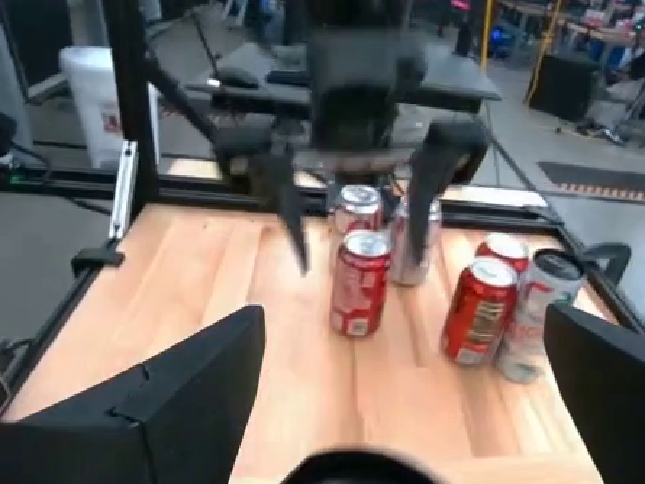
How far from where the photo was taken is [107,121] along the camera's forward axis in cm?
253.9

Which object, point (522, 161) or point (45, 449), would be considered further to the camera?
point (522, 161)

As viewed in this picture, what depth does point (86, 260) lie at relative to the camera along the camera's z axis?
0.655 metres

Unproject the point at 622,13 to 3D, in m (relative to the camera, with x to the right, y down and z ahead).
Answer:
(2.896, -2.207, 4.256)

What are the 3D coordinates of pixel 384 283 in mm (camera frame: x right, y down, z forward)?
(73, 47, 539)

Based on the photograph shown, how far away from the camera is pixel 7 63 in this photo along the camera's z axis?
2.312 metres

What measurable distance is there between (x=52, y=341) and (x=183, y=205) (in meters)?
0.326

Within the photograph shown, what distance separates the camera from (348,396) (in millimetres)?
500

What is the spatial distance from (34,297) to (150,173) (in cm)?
134.8

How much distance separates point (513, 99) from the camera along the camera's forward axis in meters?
4.923

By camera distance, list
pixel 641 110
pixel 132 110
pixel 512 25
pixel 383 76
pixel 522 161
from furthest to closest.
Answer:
pixel 512 25 > pixel 641 110 > pixel 522 161 > pixel 132 110 > pixel 383 76

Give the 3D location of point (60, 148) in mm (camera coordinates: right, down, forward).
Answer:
(-1496, -538, 2840)

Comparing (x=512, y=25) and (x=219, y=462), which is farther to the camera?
(x=512, y=25)

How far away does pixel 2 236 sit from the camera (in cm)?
213.7

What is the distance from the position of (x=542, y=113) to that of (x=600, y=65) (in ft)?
2.173

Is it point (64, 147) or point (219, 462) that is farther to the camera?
point (64, 147)

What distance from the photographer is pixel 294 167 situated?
0.320 m

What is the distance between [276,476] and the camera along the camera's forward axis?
1.380ft

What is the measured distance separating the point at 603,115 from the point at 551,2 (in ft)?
4.211

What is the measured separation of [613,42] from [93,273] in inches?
198.40

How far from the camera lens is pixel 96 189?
31.53 inches

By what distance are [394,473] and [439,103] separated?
3.317 feet

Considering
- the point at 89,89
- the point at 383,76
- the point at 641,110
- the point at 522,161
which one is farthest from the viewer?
the point at 641,110
